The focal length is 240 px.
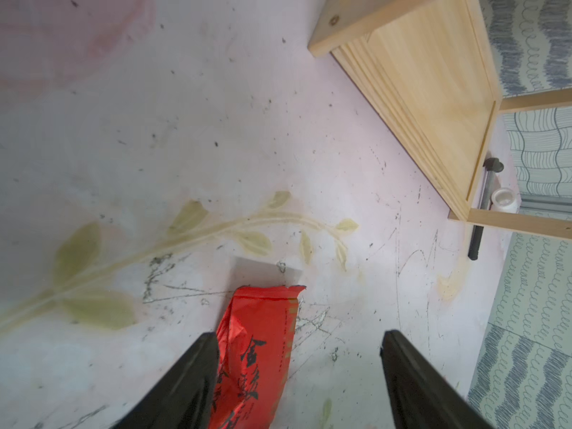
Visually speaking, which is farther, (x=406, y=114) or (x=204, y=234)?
(x=406, y=114)

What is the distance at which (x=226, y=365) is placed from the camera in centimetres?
14.2

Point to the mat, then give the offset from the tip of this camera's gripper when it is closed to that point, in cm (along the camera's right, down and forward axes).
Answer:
(147, 148), offset (-7.0, -7.7, 1.9)

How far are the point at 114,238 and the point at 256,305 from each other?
0.080 metres

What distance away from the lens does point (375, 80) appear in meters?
0.164

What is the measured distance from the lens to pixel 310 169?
0.172 metres

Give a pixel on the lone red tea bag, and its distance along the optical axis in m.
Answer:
(258, 353), 0.144 m

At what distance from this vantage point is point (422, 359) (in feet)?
0.248

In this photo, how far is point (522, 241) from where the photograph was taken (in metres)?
0.634

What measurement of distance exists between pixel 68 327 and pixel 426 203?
0.325m

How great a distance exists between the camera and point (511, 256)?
639 mm

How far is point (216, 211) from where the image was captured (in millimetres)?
138

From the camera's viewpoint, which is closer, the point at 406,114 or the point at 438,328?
the point at 406,114

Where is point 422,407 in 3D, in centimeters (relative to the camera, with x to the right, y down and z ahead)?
(3.9, 5.1, 6.7)

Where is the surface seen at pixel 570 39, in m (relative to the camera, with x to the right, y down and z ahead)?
(0.399, -0.229, 0.307)

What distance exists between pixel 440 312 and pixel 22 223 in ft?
1.494

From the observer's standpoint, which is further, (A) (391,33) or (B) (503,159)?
(B) (503,159)

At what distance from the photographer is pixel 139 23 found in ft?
0.347

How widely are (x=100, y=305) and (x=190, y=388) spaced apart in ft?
0.221
